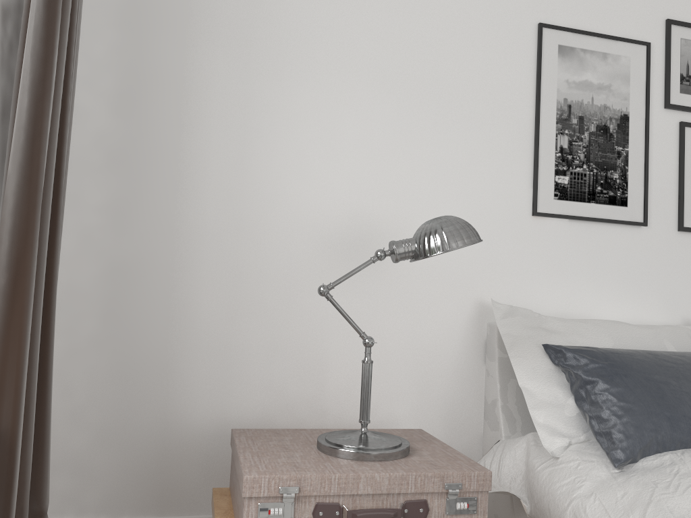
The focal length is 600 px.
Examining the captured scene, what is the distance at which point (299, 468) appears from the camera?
150 centimetres

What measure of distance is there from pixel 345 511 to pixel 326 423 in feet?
2.37

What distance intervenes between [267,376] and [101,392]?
56cm

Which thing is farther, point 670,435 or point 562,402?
point 562,402

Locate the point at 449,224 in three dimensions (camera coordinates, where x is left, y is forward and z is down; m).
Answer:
(-0.30, 1.73, -0.10)

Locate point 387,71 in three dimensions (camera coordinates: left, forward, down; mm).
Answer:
(-164, 2327, -731)

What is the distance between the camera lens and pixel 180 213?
211 cm

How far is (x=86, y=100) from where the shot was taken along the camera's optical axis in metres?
2.06

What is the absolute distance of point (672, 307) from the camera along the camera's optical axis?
2583mm

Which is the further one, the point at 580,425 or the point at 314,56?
the point at 314,56

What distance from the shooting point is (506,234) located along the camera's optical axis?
2.41 metres

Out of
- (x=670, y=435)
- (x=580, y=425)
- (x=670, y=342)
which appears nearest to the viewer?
(x=670, y=435)

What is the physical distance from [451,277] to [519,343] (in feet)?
1.24

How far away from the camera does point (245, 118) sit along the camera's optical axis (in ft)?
7.16

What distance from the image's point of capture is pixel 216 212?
84.2 inches

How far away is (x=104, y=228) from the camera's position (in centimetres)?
205

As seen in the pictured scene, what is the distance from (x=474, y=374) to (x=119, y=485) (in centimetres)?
134

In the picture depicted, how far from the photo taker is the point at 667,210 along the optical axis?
8.55ft

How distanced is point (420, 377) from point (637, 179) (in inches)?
50.4

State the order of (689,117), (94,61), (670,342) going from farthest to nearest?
(689,117)
(670,342)
(94,61)

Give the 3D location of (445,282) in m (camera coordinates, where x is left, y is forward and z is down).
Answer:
(-0.39, 2.34, 0.09)

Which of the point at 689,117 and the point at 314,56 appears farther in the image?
the point at 689,117

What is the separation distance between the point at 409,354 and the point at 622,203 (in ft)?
3.73
